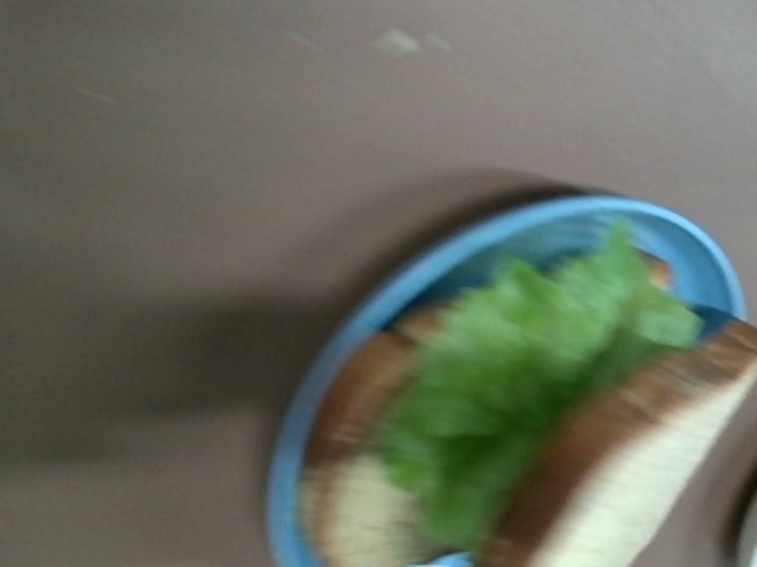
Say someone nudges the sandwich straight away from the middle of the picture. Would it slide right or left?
right
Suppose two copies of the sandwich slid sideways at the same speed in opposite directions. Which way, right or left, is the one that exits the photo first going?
right
